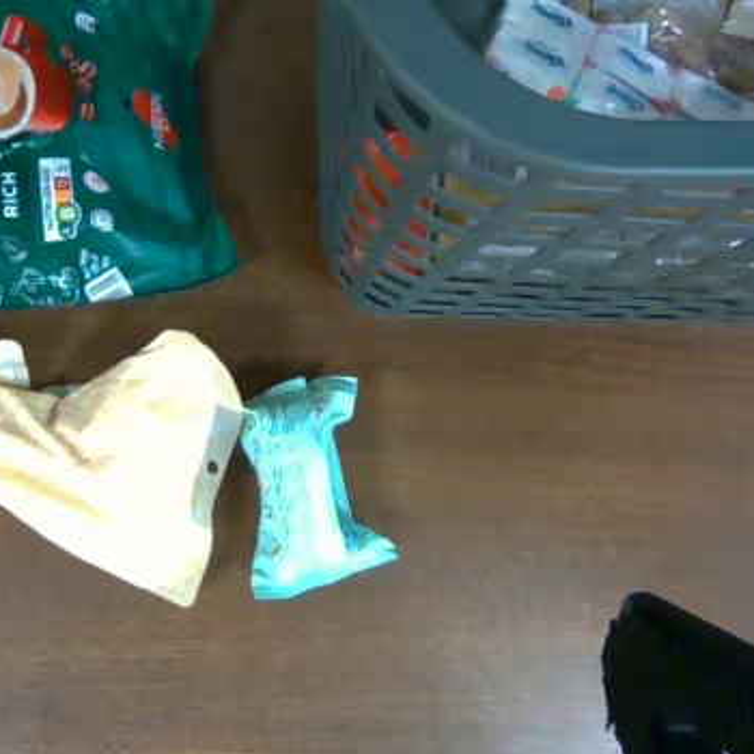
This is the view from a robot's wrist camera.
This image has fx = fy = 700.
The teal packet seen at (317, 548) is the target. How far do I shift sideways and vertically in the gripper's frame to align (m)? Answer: 0.023 meters to the right, then 0.170 meters down
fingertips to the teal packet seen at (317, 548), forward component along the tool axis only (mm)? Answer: 230 millimeters
